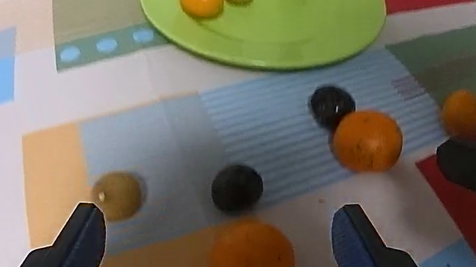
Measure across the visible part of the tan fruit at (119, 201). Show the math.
True size: about 2.7 cm
Edges: (113, 171), (123, 221)
Size in pixels = sqrt((123 - 113)^2 + (221 - 171)^2) = 51 px
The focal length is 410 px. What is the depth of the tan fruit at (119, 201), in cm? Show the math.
Distance = focal length * true size / size in pixels = 410 * 2.7 / 51 = 21.7 cm
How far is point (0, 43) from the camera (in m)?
0.319
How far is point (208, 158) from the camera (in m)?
0.243
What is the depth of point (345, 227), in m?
0.104
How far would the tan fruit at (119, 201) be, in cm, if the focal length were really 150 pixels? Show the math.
Distance = focal length * true size / size in pixels = 150 * 2.7 / 51 = 7.9 cm
